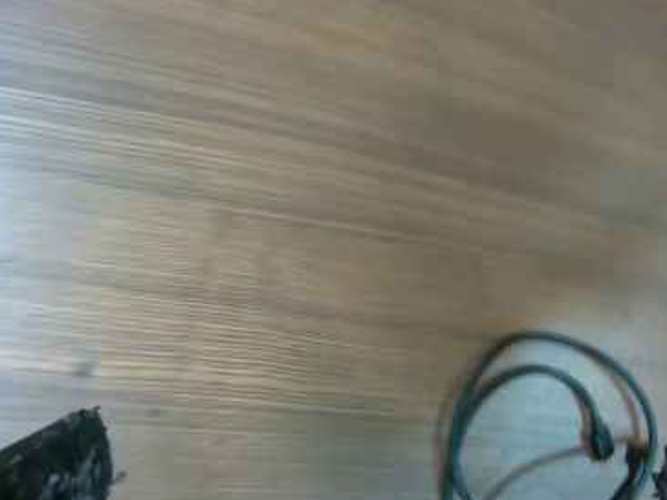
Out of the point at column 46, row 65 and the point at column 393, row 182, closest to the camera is the point at column 46, row 65.
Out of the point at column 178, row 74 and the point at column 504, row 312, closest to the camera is the point at column 178, row 74.
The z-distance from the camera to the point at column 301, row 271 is 34.6cm.
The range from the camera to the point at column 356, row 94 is 35.9cm.
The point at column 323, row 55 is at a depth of 35.5cm.
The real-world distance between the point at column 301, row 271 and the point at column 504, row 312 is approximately 13.9cm.
